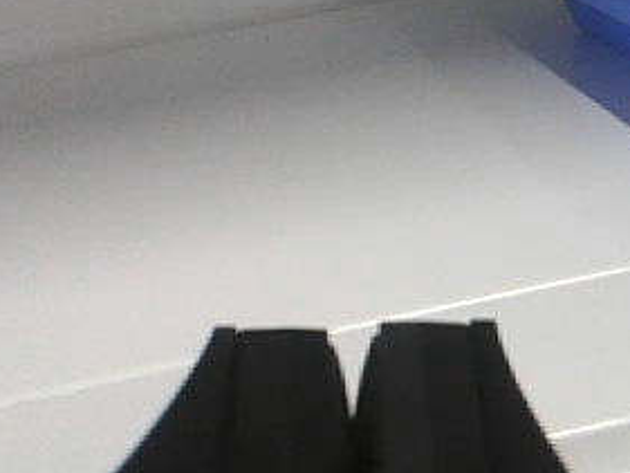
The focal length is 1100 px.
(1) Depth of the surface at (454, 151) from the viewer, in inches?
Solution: It's roughly 13.6in from the lens.
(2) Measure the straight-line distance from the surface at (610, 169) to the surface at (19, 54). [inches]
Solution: approx 14.4in
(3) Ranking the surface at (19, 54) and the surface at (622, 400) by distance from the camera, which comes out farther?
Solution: The surface at (19, 54) is more distant.
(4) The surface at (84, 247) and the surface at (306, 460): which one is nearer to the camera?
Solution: The surface at (306, 460), by the look of it.
